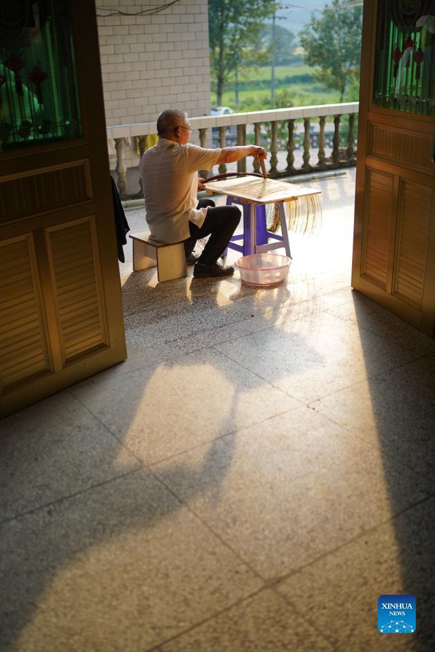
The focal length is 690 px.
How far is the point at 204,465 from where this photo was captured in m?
2.98

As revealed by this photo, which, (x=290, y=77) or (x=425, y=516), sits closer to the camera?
(x=425, y=516)

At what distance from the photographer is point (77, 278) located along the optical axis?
141 inches

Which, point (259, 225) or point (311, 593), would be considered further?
point (259, 225)

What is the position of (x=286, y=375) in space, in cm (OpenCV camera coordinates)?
(37, 27, 373)

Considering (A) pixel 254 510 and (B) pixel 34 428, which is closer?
(A) pixel 254 510

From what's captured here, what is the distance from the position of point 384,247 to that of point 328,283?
658 millimetres

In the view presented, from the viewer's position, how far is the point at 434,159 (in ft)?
12.4

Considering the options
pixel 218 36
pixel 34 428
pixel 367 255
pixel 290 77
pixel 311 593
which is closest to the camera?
pixel 311 593

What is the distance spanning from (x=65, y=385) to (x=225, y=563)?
1.59m

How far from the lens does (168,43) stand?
10227 millimetres

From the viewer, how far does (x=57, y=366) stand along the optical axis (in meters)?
3.58

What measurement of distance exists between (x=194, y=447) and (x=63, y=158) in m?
1.53

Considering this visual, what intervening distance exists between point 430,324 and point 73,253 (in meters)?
2.15

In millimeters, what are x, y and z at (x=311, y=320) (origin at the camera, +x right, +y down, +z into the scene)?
(604, -33, 4414)

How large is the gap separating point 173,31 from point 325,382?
819 cm

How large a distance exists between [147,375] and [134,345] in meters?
0.42

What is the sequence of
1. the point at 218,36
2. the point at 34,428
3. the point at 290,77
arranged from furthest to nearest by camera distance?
the point at 290,77 → the point at 218,36 → the point at 34,428

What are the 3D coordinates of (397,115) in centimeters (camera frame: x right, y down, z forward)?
(108, -127, 412)

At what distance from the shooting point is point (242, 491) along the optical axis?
110 inches

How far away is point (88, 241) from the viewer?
3.58 meters

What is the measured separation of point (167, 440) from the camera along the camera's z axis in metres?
3.18

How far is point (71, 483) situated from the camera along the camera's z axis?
289 cm
